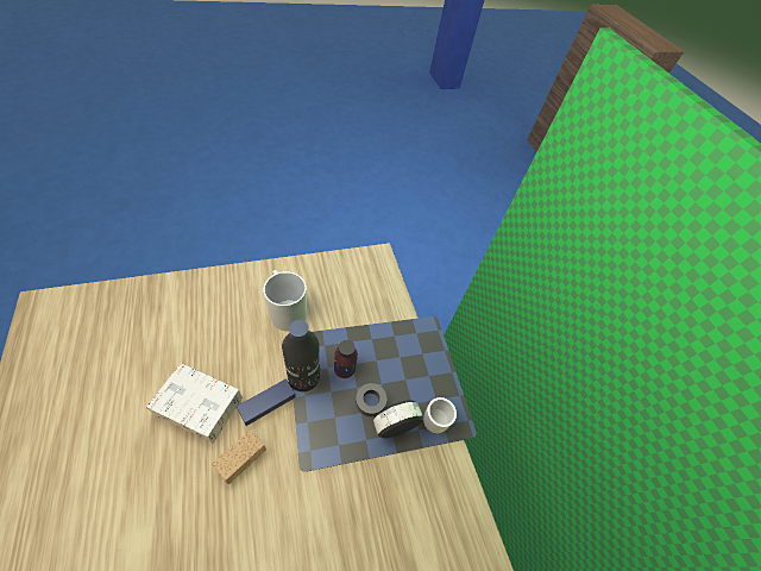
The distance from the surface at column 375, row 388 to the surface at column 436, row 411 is 5.0 inches.
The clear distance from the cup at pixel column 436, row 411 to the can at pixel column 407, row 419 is 0.4 inches.
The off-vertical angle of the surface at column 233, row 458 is 90 deg.
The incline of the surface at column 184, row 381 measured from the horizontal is 0 deg.
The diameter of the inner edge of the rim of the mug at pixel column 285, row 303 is 3.0 inches.
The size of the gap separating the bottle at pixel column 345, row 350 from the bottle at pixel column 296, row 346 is 1.1 inches.
